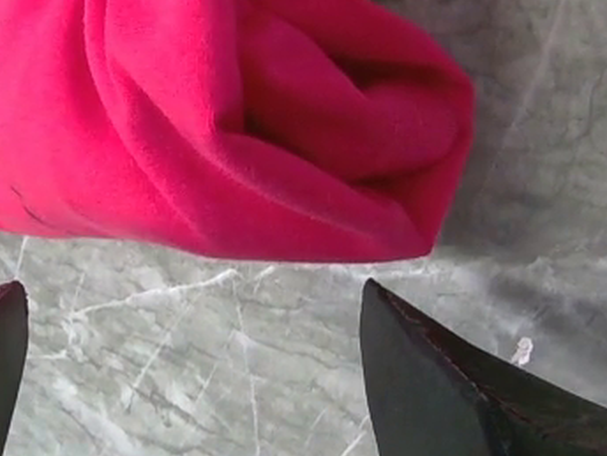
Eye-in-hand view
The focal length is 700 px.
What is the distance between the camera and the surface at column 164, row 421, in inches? 9.7 in
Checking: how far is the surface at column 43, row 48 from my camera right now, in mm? 148 mm
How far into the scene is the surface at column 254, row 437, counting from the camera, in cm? 22.1 cm
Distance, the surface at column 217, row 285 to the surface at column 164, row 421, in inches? 2.6 in
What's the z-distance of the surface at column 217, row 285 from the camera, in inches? 8.4 in
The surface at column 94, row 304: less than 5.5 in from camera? no
